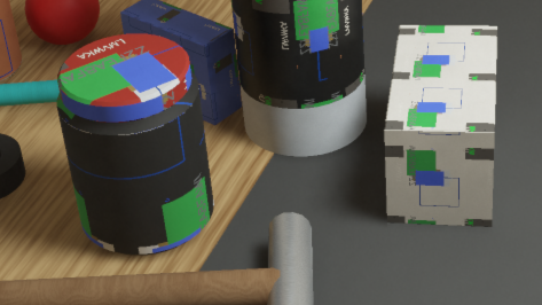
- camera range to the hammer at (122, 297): 74.4cm.
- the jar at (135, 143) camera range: 74.8cm.
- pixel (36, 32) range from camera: 101.1cm.
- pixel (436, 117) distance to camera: 77.7cm.
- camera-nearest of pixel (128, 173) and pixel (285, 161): Pixel (128, 173).
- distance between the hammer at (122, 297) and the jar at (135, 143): 9.1cm.
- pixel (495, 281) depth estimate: 76.4cm.
